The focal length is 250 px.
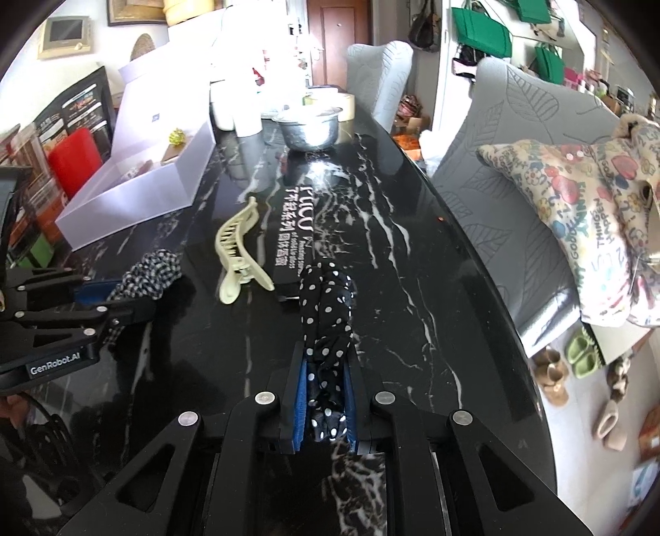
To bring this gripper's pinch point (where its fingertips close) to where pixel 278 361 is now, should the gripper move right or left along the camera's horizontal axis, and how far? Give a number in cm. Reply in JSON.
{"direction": "left", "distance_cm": 2.8}

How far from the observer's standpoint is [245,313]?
16.3 centimetres

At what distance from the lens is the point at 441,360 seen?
0.14 m

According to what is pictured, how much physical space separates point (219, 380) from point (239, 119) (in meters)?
0.44

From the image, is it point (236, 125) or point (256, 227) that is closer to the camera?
point (256, 227)

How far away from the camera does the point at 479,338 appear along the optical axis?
0.14 meters

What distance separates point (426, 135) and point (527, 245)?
5.636 feet

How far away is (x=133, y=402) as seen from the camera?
120mm

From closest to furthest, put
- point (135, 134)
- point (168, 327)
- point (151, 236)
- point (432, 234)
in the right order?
point (168, 327)
point (432, 234)
point (151, 236)
point (135, 134)

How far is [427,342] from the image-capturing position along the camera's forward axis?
14.4cm

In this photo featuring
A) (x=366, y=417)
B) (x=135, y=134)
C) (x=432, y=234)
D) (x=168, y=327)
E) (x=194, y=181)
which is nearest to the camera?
(x=366, y=417)

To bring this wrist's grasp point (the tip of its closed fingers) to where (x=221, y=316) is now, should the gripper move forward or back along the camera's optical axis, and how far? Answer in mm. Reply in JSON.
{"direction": "forward", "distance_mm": 33}

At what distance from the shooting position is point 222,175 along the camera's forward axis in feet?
0.97

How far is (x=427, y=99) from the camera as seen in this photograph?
1574 mm

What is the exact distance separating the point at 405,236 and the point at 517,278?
20.5cm

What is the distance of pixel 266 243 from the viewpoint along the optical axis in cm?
20.5

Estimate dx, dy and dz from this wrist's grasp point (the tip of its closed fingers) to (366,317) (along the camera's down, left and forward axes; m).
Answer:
(-0.014, -0.026, 0.029)

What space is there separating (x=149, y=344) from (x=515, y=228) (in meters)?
0.43

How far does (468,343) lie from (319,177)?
0.23 meters

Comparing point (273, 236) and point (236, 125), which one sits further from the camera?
point (236, 125)

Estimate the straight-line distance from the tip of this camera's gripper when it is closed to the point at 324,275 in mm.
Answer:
40

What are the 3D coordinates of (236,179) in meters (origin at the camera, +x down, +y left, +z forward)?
(-0.126, 0.108, 0.284)

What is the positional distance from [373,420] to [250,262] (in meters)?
0.13

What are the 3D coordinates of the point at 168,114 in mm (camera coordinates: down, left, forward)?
(-311, 291, 331)

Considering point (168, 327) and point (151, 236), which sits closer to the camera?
point (168, 327)

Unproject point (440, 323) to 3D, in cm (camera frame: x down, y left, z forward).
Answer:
(2.7, -7.5, 15.1)

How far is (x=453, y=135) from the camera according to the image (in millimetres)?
1547
